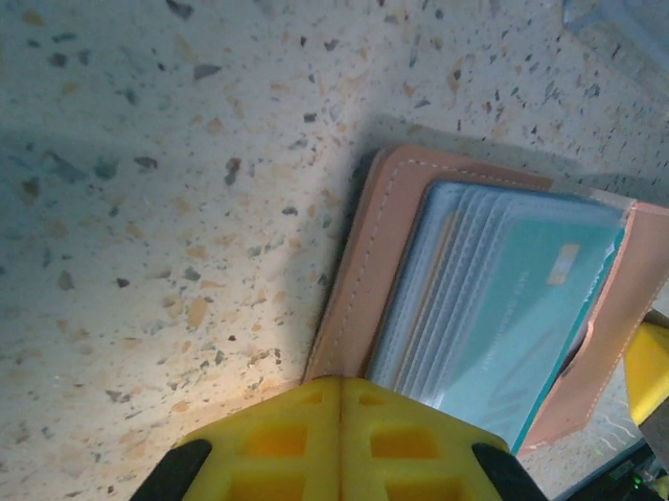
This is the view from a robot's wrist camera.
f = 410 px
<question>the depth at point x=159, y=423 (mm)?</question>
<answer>From the lens, point x=159, y=423 is about 73 millimeters away.</answer>
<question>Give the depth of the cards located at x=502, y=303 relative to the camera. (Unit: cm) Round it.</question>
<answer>Seen from the camera, the cards located at x=502, y=303 lies at a depth of 9 centimeters.</answer>
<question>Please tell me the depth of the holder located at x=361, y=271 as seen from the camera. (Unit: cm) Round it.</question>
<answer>The depth of the holder located at x=361, y=271 is 8 centimeters.</answer>
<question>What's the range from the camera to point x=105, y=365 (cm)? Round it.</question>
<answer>The depth of point x=105, y=365 is 6 centimeters.</answer>
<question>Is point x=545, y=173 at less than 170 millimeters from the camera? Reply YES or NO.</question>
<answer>YES</answer>
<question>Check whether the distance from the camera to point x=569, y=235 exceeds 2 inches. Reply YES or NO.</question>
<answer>YES</answer>
